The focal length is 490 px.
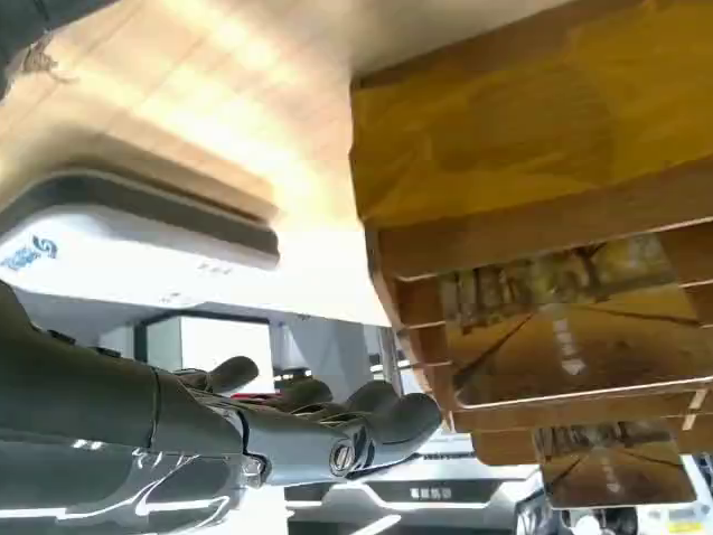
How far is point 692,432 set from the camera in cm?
24.1

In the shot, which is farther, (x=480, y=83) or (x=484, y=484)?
(x=484, y=484)

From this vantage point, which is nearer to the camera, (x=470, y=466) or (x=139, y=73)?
(x=139, y=73)

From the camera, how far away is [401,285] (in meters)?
0.166

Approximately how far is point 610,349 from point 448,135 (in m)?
0.076

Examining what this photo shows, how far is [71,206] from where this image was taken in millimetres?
181

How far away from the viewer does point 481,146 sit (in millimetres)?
149

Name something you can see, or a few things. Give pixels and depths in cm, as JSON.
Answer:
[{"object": "glossy picture card", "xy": [574, 325], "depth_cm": 12.5}, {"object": "rack", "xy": [554, 122], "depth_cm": 14.4}]

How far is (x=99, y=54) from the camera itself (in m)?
0.146

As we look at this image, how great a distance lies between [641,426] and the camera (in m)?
0.225

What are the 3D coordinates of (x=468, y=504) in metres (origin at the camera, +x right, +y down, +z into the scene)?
(1.669, 3.578, 7.427)

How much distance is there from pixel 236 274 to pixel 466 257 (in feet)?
0.484

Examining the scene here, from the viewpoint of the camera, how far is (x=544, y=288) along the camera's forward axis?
13.4cm

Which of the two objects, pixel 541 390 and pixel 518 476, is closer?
pixel 541 390

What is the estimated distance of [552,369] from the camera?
119mm

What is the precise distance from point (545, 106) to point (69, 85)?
5.99 inches

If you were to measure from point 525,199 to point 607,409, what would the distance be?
138 mm

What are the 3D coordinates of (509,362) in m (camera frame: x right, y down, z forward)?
(0.038, 0.024, 0.124)
